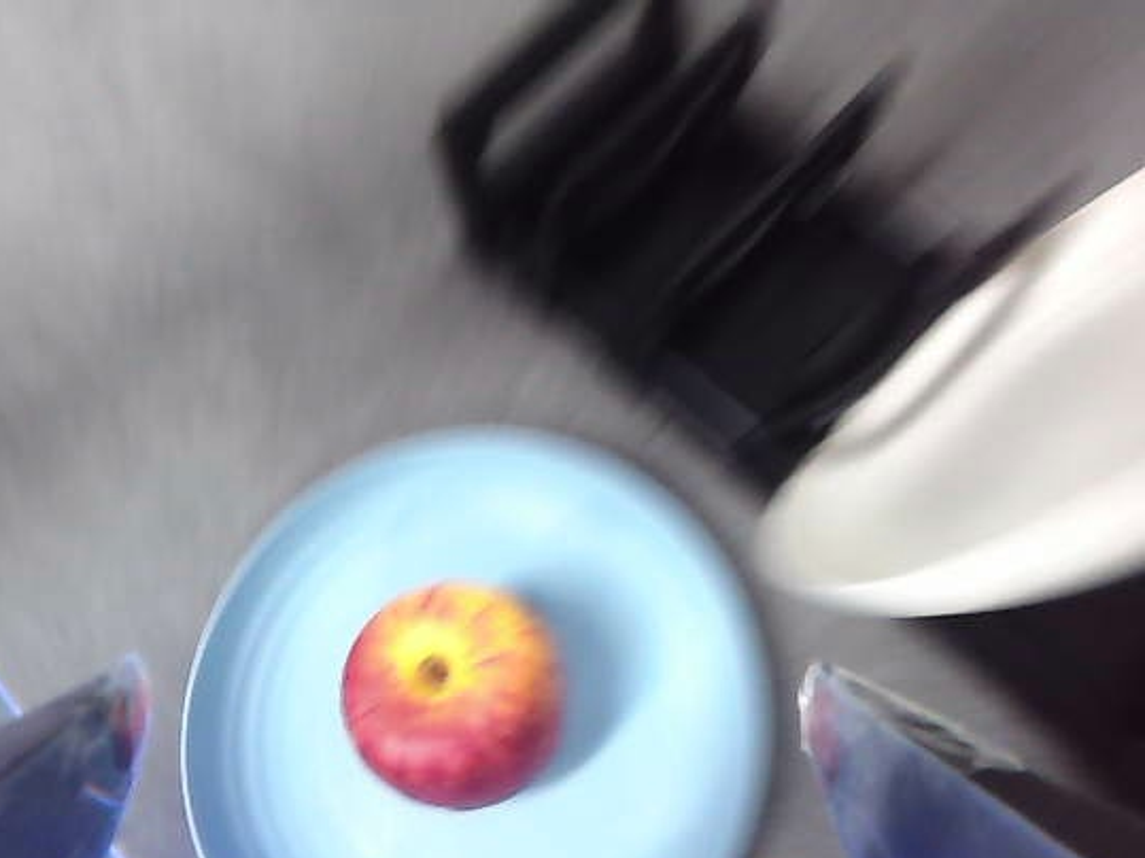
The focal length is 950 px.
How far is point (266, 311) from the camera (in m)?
0.42
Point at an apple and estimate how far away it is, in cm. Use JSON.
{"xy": [453, 684], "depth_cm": 28.4}
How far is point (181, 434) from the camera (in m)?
0.41
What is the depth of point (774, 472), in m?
0.34
